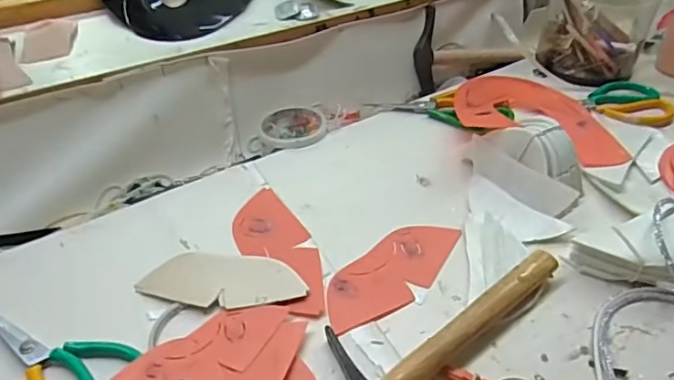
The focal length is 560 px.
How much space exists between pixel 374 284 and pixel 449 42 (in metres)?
0.496

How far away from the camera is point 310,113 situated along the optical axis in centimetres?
76.8

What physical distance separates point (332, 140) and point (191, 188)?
0.189 m

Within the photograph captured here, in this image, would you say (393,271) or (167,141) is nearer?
(393,271)

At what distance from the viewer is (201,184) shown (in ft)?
2.134

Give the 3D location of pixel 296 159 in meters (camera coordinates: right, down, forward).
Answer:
(-0.050, -0.037, 0.684)

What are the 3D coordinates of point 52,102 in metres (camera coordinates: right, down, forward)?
(-0.326, -0.100, 0.642)

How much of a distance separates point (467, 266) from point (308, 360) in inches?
7.33

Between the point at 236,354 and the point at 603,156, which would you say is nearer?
the point at 236,354

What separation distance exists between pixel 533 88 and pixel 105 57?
567 mm

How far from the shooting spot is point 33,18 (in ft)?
2.460

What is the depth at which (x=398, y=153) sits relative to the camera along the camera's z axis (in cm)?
69.9

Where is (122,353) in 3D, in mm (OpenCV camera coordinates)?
(-179, 136, 468)

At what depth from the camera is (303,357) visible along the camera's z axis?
0.469 meters

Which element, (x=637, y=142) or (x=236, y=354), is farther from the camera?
(x=637, y=142)

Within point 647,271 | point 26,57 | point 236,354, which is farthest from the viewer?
point 26,57

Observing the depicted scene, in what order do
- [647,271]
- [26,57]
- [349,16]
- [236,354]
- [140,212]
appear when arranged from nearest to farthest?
[236,354] < [647,271] < [140,212] < [26,57] < [349,16]

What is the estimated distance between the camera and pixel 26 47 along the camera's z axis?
2.264 feet

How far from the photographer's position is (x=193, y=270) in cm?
54.5

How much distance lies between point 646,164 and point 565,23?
10.26 inches

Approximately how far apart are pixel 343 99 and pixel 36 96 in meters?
0.387

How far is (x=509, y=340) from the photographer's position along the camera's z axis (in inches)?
19.34

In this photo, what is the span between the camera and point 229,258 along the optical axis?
55.8cm
